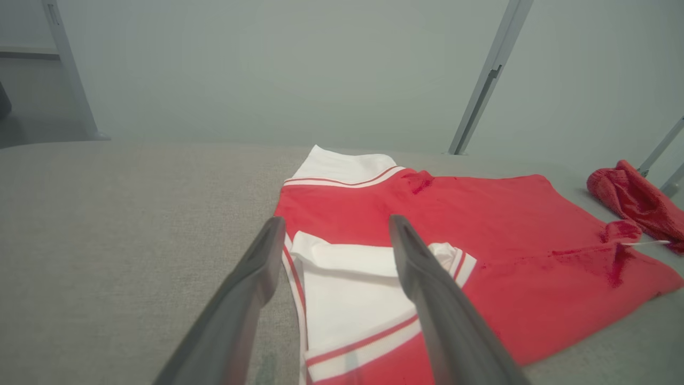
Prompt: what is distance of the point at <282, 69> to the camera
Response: About 60.3 centimetres.

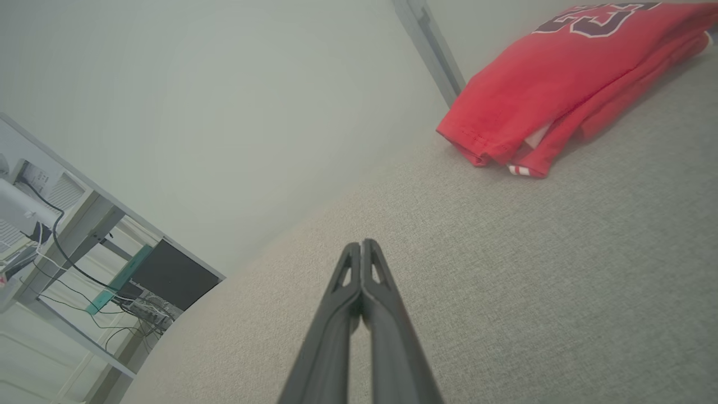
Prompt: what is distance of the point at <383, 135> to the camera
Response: About 77.7 centimetres.

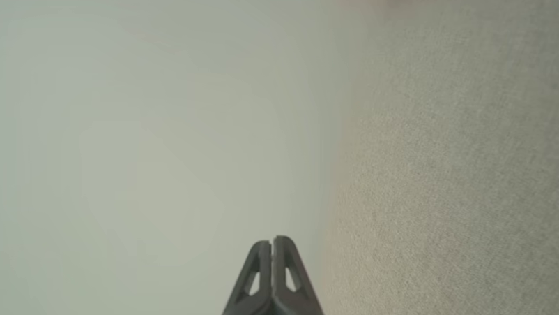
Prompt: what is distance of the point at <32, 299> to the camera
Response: About 84.5 centimetres.

